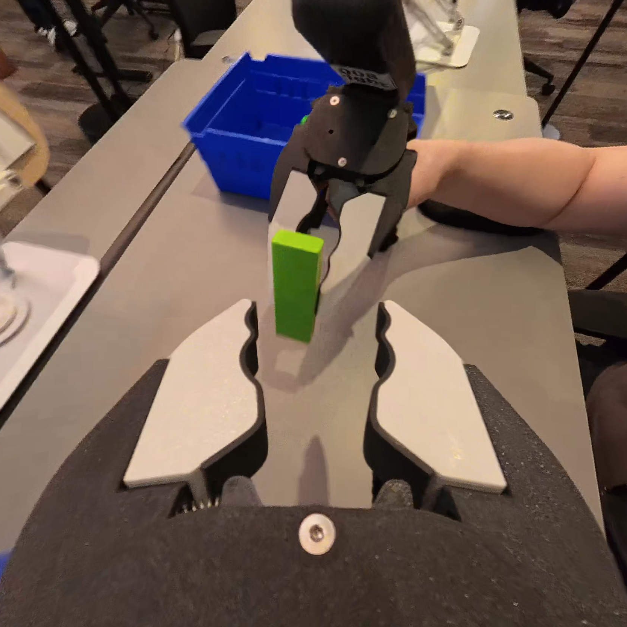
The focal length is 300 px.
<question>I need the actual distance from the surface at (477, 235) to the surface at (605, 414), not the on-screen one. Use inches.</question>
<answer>11.2 inches</answer>
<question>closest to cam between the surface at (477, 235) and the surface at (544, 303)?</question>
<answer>The surface at (544, 303)</answer>
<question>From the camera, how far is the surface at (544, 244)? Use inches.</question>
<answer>16.2 inches</answer>
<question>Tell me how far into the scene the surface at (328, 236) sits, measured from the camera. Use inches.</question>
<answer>17.0 inches</answer>
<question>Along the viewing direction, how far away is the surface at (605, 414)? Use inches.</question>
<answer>14.8 inches</answer>
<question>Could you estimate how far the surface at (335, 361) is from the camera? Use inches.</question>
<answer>13.3 inches</answer>
